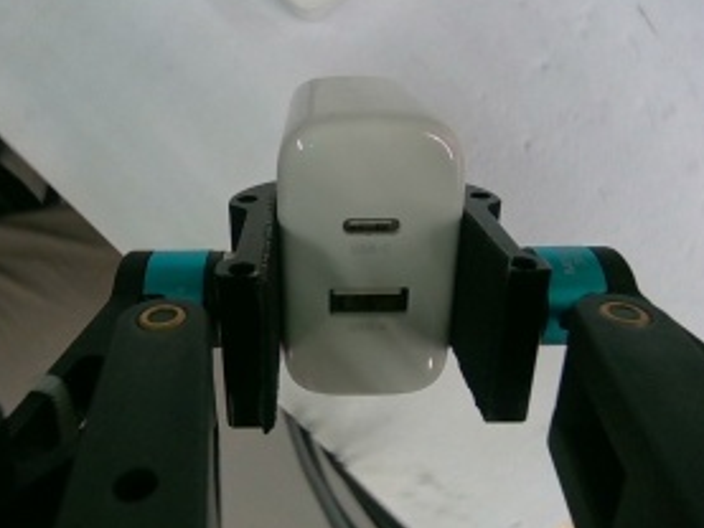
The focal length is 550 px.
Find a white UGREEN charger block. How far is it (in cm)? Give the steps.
Position in the image: (369, 191)
Endpoints: (280, 234), (456, 234)
Size in pixels = 456 - 280 = 176 px
Real size ≈ 3.1 cm
Depth = focal length · real size / size in pixels = 550 · 3.1 / 176 = 9.7 cm
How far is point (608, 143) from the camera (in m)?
0.24
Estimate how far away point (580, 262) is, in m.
0.09
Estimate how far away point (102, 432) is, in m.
0.05
